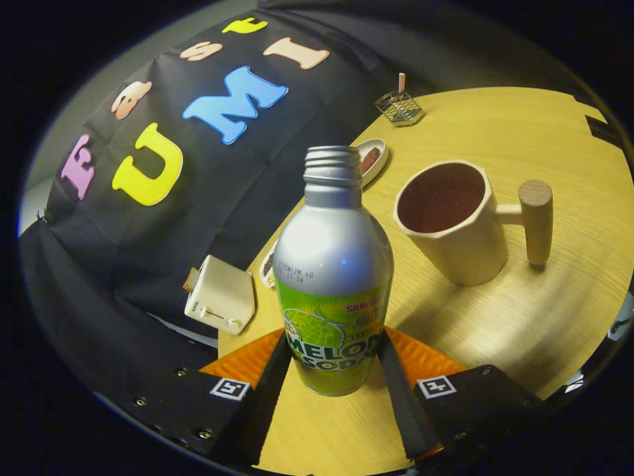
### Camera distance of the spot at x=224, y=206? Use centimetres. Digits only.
66.8

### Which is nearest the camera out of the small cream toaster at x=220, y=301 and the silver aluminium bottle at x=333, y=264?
silver aluminium bottle

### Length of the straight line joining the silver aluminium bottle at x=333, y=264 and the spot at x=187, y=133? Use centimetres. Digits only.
77.1

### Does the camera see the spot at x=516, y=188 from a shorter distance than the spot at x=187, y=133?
yes

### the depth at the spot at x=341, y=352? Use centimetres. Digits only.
9.9

